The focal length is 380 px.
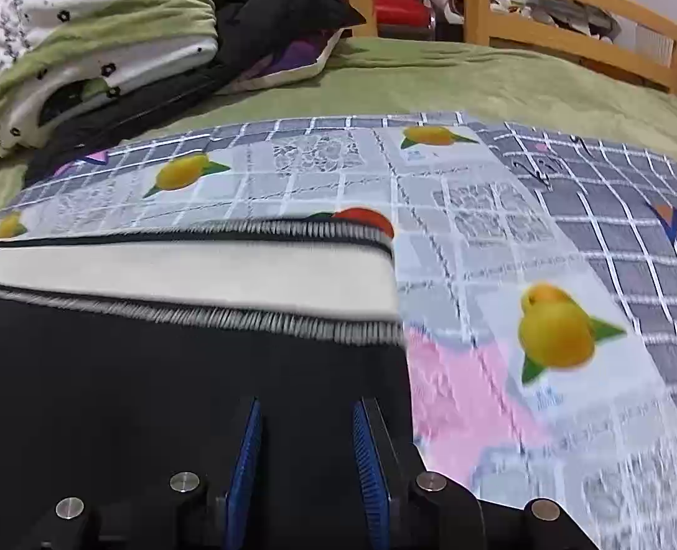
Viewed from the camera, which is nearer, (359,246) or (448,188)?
(359,246)

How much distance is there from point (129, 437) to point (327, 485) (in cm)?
7.7

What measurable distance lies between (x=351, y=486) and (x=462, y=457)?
0.077 meters

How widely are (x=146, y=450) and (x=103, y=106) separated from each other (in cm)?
58.3

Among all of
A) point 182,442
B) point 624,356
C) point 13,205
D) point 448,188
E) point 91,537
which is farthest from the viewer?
point 13,205

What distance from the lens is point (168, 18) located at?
0.442m

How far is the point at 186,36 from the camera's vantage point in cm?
46.7

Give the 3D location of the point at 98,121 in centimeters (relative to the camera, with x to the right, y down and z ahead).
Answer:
(-36.5, -25.1, 47.8)

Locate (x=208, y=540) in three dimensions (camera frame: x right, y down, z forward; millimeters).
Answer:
(-25, 51, 58)

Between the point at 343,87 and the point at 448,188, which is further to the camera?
the point at 343,87

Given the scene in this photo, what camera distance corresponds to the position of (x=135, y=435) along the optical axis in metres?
0.119

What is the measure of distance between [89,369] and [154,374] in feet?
0.124

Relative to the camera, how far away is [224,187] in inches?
12.77

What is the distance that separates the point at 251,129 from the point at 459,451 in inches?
16.40

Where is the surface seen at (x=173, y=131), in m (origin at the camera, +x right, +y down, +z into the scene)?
(-0.228, -0.209, 0.483)

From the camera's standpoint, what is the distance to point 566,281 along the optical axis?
228mm

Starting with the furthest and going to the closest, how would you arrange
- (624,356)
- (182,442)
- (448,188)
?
(448,188) → (624,356) → (182,442)

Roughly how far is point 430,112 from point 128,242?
15.53 inches

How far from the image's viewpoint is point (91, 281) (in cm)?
16.7

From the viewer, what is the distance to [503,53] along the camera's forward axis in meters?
0.701

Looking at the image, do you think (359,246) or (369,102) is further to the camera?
(369,102)

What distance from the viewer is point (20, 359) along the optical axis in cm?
14.8

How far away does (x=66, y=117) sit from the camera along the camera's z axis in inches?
19.01
